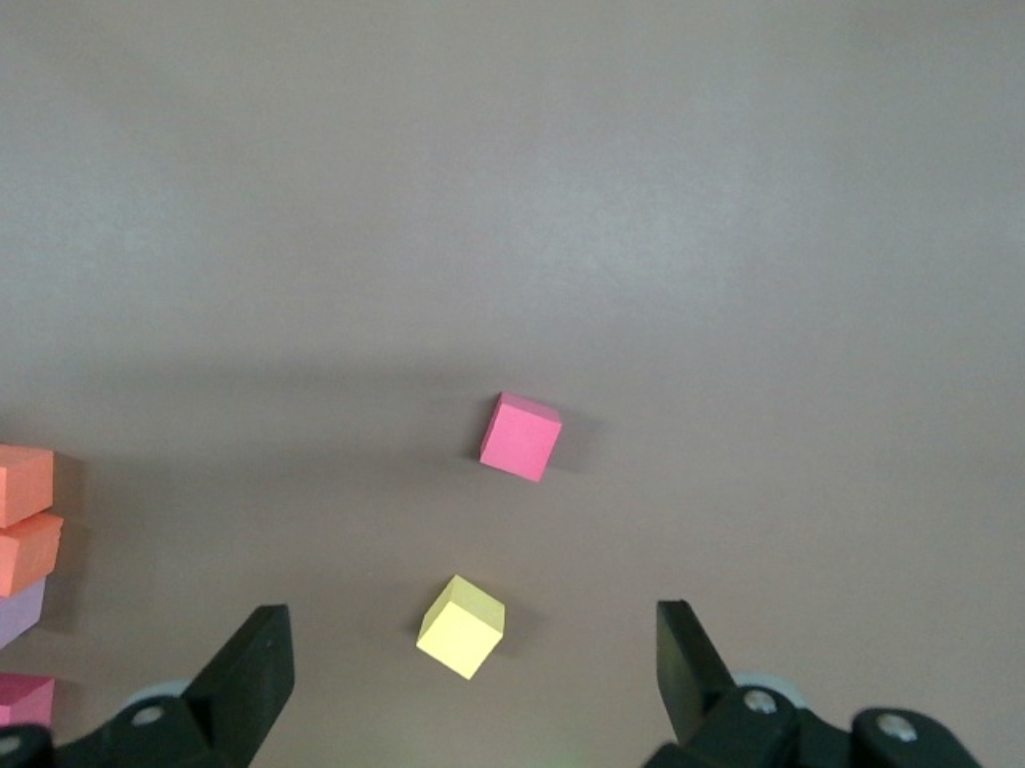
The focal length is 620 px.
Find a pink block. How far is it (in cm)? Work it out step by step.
Position in the image: (524, 428)
Opposite edges: (490, 425), (552, 448)
Size in pixels = √((552 − 490)² + (448 − 425)²) = 66 px
Actual size ≈ 6.0 cm
Depth = focal length × actual size / size in pixels = 620 × 6.0 / 66 = 56.4 cm
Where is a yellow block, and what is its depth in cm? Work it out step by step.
Position in the image: (465, 623)
Opposite edges: (439, 661), (485, 593)
Size in pixels = √((485 − 439)² + (661 − 593)²) = 82 px
Actual size ≈ 7.8 cm
Depth = focal length × actual size / size in pixels = 620 × 7.8 / 82 = 59.0 cm
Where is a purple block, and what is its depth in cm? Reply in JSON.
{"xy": [29, 608], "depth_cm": 63.7}
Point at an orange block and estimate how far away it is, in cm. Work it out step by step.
Position in the image: (29, 543)
Opposite edges: (32, 517), (32, 583)
Size in pixels = 583 − 517 = 66 px
Actual size ≈ 6.6 cm
Depth = focal length × actual size / size in pixels = 620 × 6.6 / 66 = 62.0 cm
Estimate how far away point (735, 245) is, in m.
0.598
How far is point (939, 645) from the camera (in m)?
0.665
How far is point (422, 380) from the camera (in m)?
0.619
